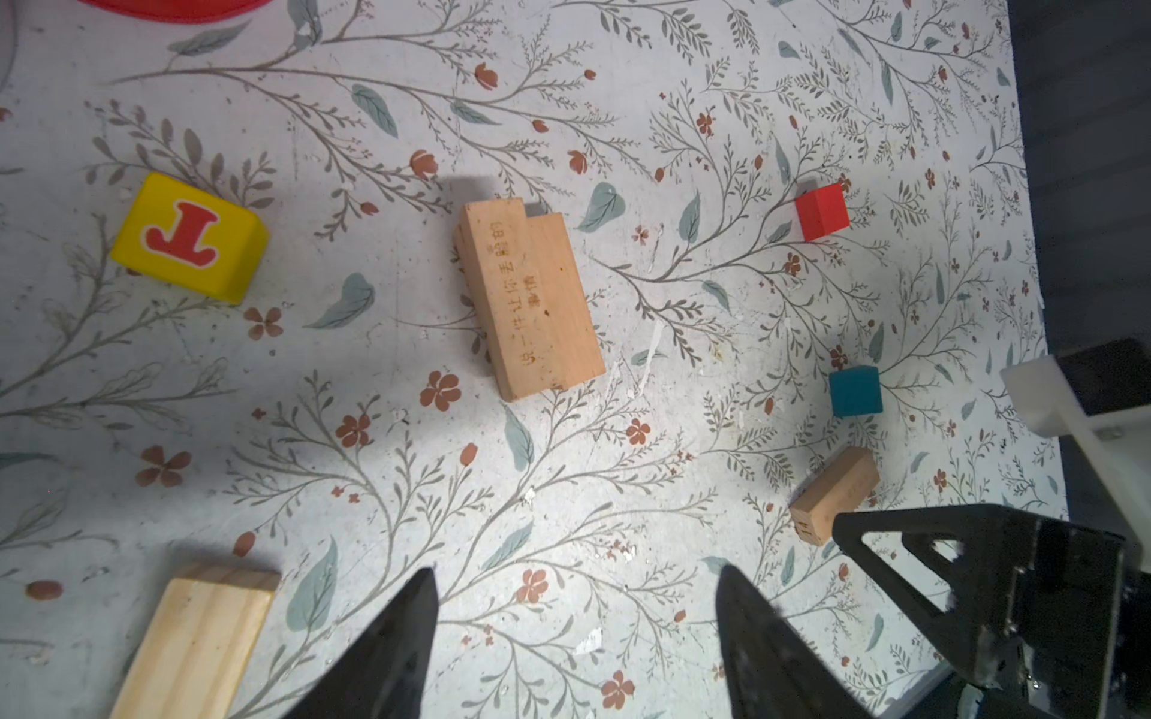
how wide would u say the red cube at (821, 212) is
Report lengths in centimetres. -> 3.4 centimetres
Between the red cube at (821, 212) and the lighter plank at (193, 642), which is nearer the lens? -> the lighter plank
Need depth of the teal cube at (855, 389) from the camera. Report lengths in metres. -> 0.287 metres
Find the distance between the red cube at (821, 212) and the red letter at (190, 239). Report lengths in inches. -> 12.9 inches
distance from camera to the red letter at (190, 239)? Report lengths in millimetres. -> 130 millimetres
